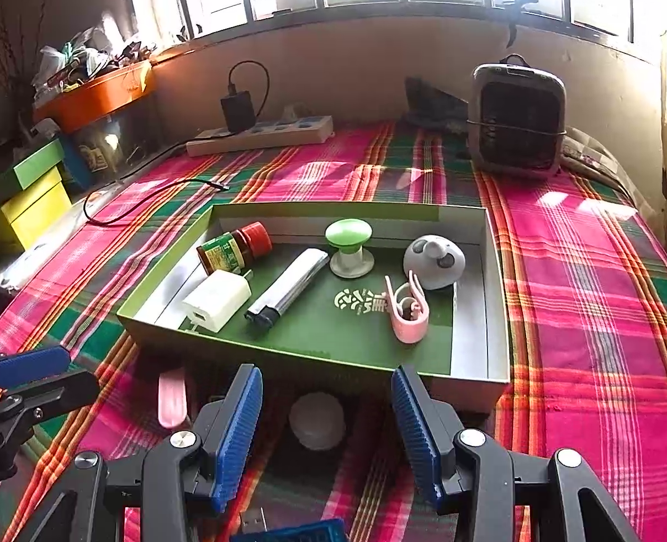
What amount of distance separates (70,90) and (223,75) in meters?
0.31

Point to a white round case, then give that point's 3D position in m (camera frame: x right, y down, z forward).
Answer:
[317, 419], at (-0.008, 0.072, 0.153)

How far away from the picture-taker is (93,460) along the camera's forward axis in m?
0.06

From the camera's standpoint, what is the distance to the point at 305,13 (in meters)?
0.46

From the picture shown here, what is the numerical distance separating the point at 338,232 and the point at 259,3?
550 millimetres

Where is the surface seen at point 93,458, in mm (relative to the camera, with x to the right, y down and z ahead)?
(-60, 46, 59)

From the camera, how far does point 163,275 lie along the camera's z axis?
24.5 centimetres

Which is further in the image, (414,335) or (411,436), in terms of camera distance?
(414,335)

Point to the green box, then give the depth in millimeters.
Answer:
[480,298], 218 millimeters

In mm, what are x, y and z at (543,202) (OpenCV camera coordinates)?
(227, -76, 314)

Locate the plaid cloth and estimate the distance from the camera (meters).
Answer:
(601, 303), 0.200 meters

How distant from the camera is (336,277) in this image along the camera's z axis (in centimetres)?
25.2

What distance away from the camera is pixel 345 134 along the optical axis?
0.52 metres

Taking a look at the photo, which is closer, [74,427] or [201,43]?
[74,427]

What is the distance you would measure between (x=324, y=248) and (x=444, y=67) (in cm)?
40.8

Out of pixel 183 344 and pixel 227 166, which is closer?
pixel 183 344

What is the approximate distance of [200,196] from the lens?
0.41m

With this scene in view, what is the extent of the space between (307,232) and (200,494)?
0.805 ft

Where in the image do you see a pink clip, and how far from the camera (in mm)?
(171,397), 163 mm

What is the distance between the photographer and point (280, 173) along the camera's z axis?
409 mm

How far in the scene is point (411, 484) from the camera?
137mm
